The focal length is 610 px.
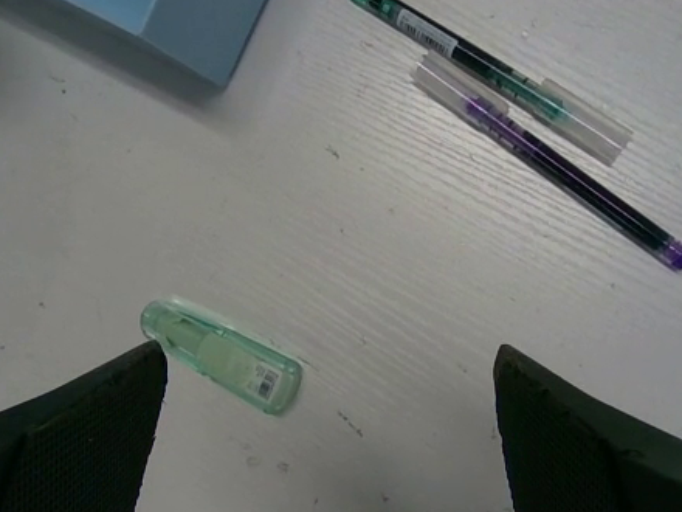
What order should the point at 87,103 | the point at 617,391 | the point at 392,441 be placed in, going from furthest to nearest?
the point at 87,103, the point at 392,441, the point at 617,391

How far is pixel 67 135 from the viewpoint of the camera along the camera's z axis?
325 mm

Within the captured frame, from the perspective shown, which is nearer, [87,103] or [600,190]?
[600,190]

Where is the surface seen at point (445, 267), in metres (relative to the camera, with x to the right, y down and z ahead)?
(0.046, 0.005, 0.269)

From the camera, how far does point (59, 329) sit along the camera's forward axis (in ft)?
1.06

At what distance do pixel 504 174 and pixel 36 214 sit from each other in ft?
0.80

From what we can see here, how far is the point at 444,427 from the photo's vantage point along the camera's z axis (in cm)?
26.6

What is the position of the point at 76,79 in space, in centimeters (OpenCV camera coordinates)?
(-13.9, -9.2, 32.5)

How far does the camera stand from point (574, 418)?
3.78 inches

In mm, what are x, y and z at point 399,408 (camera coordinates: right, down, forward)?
(26, 69, 271)

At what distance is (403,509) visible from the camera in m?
0.27

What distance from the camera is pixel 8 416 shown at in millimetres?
97

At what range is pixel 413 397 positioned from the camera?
27.0 cm

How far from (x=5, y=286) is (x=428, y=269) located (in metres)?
0.23

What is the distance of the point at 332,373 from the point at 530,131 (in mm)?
139

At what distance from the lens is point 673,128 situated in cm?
24.7

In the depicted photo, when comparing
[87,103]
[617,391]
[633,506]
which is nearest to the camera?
[633,506]

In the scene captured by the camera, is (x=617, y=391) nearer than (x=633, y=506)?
No

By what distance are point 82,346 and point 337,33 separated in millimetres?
203

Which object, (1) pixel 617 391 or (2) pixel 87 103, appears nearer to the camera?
(1) pixel 617 391

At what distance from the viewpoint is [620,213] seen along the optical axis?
0.815 ft

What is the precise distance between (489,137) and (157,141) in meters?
0.16

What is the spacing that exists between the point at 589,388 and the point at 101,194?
254mm
